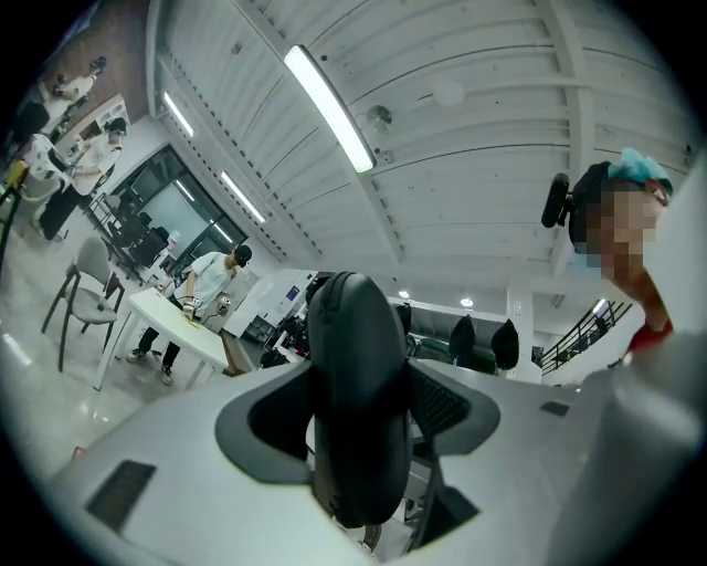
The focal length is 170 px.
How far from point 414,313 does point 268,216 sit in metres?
3.51

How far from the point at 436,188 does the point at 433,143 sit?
1.427ft

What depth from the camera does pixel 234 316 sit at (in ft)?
11.74

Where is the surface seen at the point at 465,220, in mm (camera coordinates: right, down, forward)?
(1134, -638, 1522)

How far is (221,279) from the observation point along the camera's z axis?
138.1 cm

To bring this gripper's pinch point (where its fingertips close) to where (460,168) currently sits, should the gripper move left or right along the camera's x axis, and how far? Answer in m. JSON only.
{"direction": "right", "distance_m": 0.886}

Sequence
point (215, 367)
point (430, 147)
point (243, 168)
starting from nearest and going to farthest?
point (215, 367)
point (430, 147)
point (243, 168)

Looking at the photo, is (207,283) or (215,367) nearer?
(215,367)

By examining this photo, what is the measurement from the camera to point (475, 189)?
1228 mm

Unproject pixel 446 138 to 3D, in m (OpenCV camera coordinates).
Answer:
(0.727, -1.163, 1.018)

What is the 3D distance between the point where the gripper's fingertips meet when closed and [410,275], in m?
2.39

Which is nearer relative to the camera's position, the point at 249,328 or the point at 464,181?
the point at 464,181

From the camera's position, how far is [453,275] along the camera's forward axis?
1.96m

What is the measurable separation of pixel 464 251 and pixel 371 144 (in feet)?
5.21

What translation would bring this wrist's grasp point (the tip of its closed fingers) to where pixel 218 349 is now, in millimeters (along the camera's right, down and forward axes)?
(-1132, 502, 954)

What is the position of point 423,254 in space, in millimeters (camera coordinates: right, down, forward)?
(923, -370, 2228)

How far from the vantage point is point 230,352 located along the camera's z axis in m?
2.59

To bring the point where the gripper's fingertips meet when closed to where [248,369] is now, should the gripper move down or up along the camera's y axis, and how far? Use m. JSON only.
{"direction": "down", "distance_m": 1.483}

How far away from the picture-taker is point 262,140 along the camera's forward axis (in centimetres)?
174.9

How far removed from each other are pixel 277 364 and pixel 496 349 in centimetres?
173.0

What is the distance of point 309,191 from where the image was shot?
2.24 metres

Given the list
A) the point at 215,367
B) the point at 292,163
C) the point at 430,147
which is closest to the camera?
the point at 215,367

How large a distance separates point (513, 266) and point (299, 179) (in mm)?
3008

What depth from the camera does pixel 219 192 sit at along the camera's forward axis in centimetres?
325.7

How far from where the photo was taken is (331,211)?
2397mm

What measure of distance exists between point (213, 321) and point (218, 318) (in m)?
0.12

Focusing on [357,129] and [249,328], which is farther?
[249,328]
